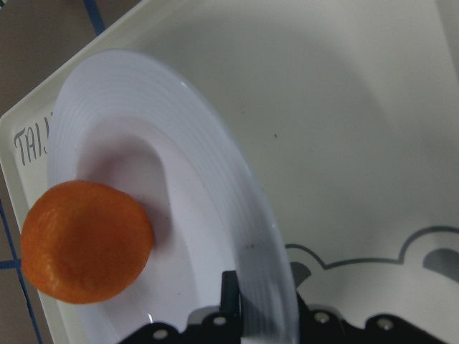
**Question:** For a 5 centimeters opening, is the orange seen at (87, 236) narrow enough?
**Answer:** no

